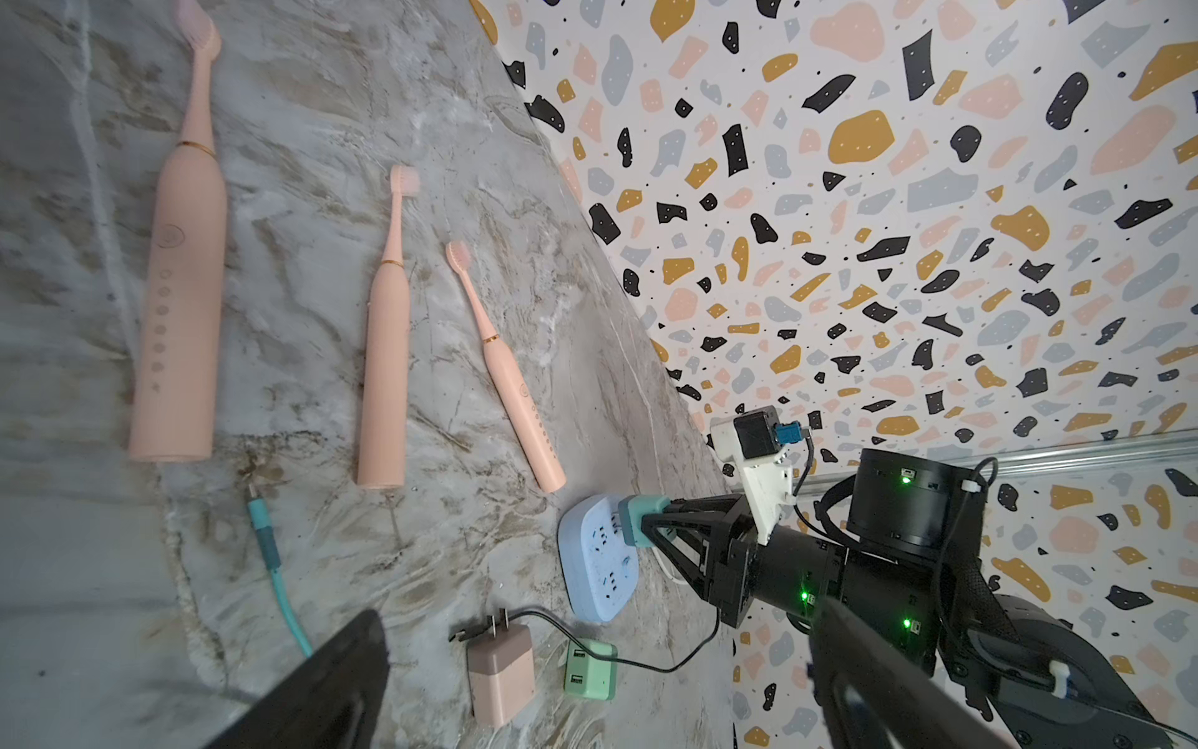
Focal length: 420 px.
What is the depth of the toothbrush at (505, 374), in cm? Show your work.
Actual span ≈ 20.9 cm
Opposite edges: (449, 243), (555, 490)
Apparent span = √((555 - 449)² + (490 - 243)²) = 269 px
Depth = focal length · actual span / apparent span = 420 · 20.9 / 269 = 32.6 cm
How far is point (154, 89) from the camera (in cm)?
20.0
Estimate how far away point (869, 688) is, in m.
0.073
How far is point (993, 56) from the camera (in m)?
0.420
